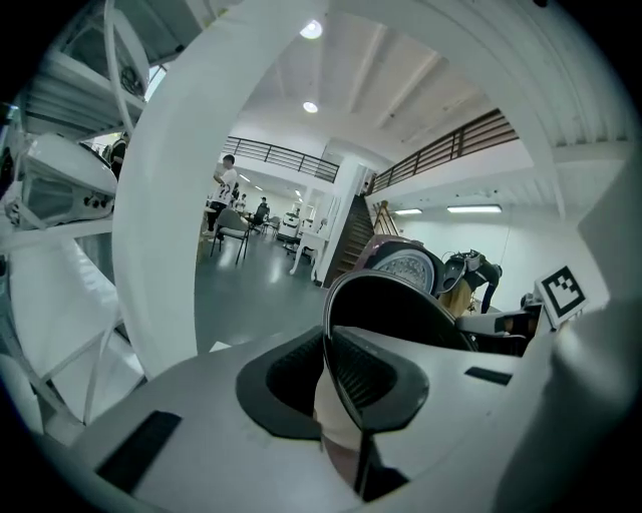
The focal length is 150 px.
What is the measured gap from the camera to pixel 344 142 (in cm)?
505.0

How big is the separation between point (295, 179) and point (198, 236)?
18.229 ft

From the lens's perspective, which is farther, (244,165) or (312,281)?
(244,165)

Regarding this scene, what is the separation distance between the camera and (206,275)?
1638 millimetres

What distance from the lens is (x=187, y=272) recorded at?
463 mm

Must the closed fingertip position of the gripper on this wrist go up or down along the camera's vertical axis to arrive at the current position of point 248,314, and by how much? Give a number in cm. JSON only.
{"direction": "down", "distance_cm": 55.5}

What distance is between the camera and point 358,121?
444.1 centimetres

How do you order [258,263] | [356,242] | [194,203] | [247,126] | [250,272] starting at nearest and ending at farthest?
[194,203] → [250,272] → [258,263] → [356,242] → [247,126]

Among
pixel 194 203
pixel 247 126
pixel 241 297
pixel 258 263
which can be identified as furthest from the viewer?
pixel 247 126

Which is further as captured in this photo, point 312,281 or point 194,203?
point 312,281

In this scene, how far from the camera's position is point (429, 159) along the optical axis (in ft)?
8.686

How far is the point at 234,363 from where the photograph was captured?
5.4cm

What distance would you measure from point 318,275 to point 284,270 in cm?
65.9

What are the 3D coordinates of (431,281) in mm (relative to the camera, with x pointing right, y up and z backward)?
(268, -69, -329)

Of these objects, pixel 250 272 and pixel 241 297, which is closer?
pixel 241 297

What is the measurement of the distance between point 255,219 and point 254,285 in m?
3.387

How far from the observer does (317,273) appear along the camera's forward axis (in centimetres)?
251.1

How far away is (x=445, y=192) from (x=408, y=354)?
3.668 metres

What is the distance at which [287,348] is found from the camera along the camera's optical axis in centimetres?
7.3

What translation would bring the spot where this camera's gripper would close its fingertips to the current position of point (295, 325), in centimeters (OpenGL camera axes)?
(-31.1, -68.9, -135.0)

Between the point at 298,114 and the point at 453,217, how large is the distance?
599.3 cm

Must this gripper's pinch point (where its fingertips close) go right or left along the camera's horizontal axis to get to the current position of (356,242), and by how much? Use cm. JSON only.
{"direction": "right", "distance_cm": 75.8}

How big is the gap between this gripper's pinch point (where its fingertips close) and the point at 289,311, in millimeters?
1703

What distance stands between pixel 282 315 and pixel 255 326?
337mm

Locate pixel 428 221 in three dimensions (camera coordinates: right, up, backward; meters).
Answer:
(2.810, 0.862, -3.565)

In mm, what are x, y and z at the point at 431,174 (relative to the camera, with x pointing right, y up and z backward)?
(2115, 1565, -2414)

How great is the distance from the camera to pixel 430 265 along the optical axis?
0.308 metres
